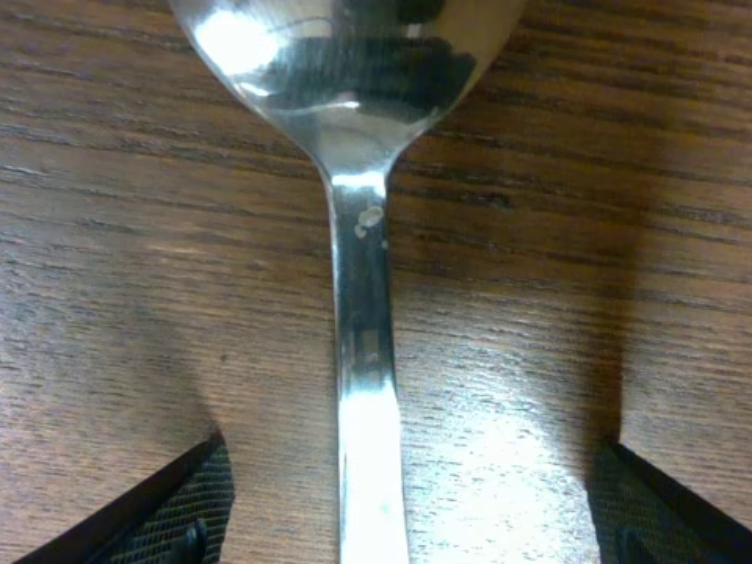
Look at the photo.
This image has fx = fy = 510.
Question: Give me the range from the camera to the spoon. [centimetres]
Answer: 5.9

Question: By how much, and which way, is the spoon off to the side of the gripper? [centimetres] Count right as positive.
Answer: -0.6

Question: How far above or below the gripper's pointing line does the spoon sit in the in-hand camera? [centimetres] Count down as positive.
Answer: -6.9

